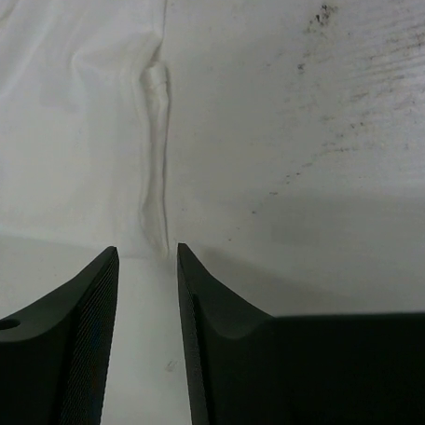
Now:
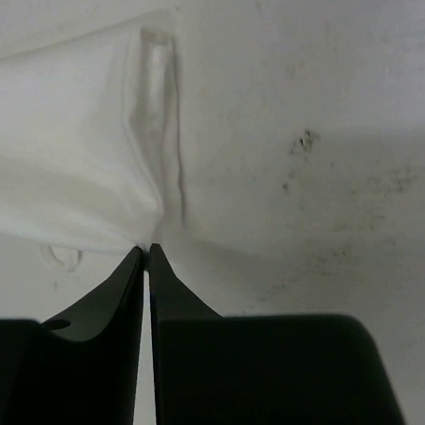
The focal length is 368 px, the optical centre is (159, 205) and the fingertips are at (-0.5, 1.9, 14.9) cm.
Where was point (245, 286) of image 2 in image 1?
[256, 183]
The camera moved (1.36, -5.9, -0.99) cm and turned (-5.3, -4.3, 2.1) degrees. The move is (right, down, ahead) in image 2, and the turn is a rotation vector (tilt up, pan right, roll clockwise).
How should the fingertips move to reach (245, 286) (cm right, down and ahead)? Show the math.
Same point in image 1: (256, 183)
Lens distortion: small
Without the rotation = (256, 183) rotated by (5.3, 4.3, -2.1) degrees = (286, 143)
Disparity in y = 143 − 286 = -143 px
Pixels from centre = 143 − 205 = -62 px
Depth = (focal length × move down − pixels from centre × move ahead) / disparity = (368 × (-5.9) − (-62) × (-0.99)) / (-143) = (-2171.2 − 61.38) / (-143) = -2232.58 / (-143) = 15.6 cm
Right of the camera = (x − centre x) × depth / focal length = (245 − 159) × 15.6 / 368 = 3.6 cm
Down from the camera = (y − centre y) × depth / focal length = (286 − 205) × 15.6 / 368 = 3.4 cm
Offset = (right, down, depth) − fingertips = (3.6, 3.4, 15.6) − (-0.5, 1.9, 14.9) = (4.1, 1.5, 0.7) cm
Between the fingers? maybe
